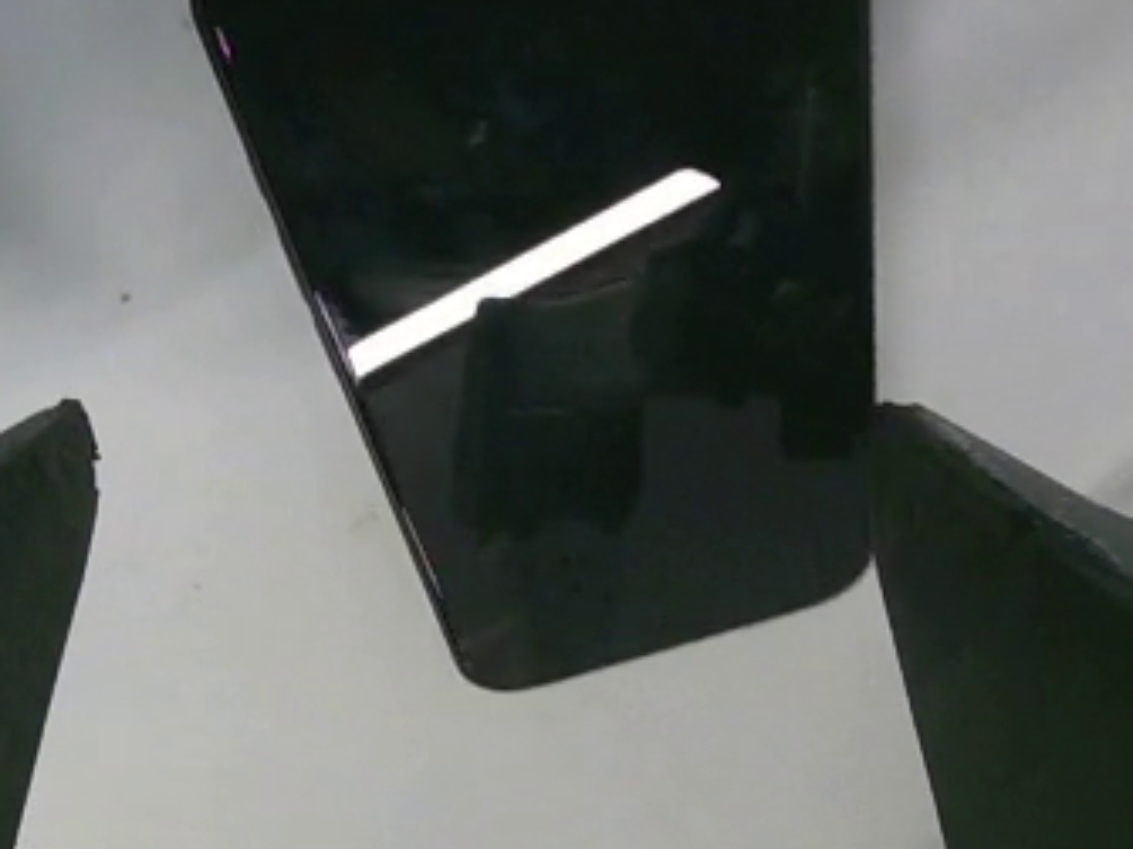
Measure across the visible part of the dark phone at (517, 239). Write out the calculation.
Actual size ~ 7.2 cm
Edges: (312, 298), (868, 141)
Apparent size = sqrt((868 - 312)**2 + (298 - 141)**2) = 578 px
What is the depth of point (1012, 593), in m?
0.11
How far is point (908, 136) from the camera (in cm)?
17.7
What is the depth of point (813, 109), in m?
0.16
